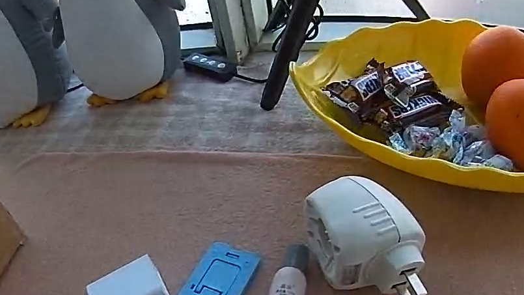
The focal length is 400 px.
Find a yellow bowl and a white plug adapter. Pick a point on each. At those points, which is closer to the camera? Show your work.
Yellow bowl: at (430, 42), depth ≈ 34.8 cm
White plug adapter: at (365, 239), depth ≈ 19.5 cm
Compare the depths: 19.5 < 34.8
Closer: white plug adapter
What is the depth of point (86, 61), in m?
0.363
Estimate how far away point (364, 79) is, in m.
0.310
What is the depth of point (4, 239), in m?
0.261
